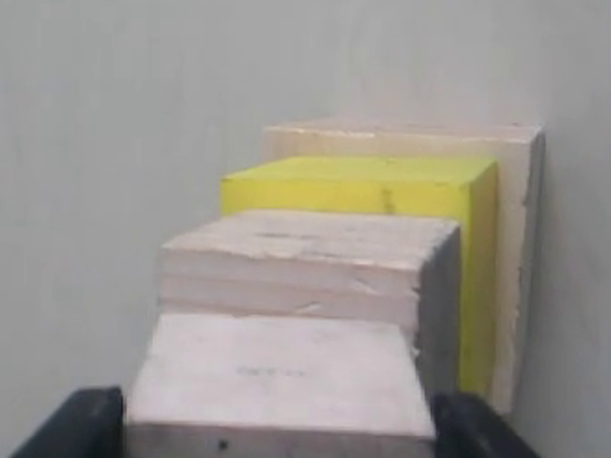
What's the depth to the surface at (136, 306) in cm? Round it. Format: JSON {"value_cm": 39}
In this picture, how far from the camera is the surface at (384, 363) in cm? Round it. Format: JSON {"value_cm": 13}
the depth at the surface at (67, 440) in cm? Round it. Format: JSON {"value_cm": 9}
